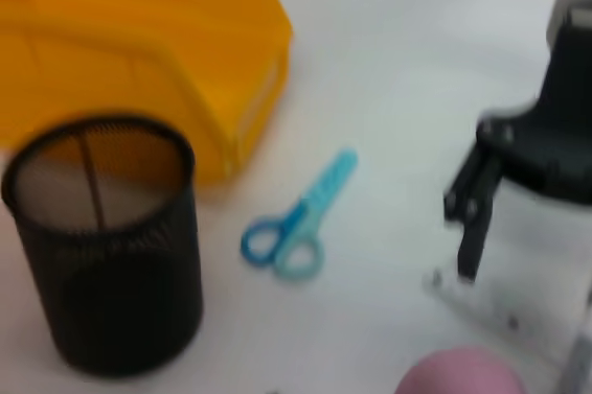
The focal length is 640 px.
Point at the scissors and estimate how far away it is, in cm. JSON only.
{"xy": [296, 231], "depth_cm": 40.3}
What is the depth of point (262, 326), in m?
0.355
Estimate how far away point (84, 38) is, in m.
0.360
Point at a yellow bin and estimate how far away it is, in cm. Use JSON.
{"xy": [129, 17], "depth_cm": 49.8}
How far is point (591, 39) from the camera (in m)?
0.307
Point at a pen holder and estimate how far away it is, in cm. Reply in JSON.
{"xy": [98, 190], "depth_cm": 34.1}
